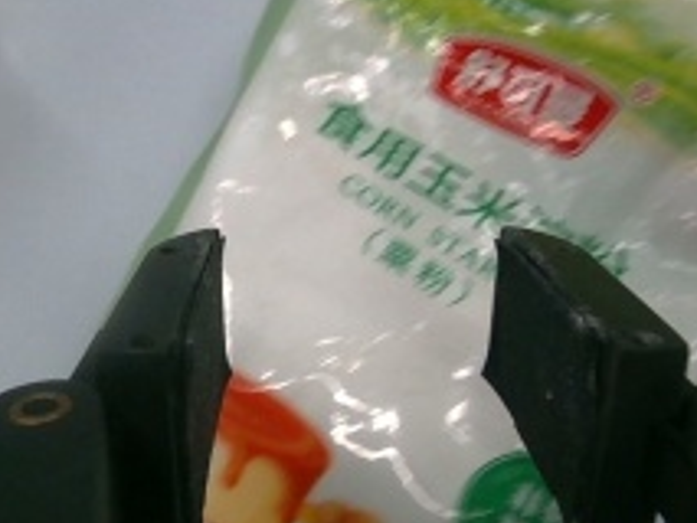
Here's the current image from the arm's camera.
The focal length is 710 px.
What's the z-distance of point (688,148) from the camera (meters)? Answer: Roughly 0.170 m
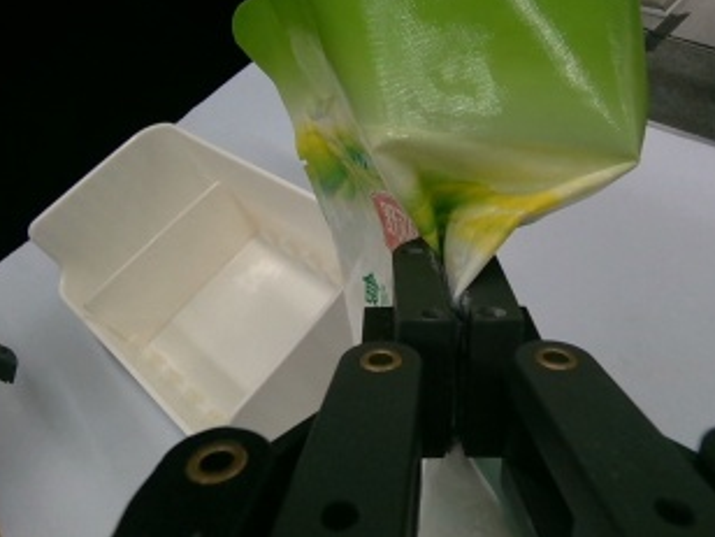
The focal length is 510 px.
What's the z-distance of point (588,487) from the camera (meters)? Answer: Roughly 0.050 m
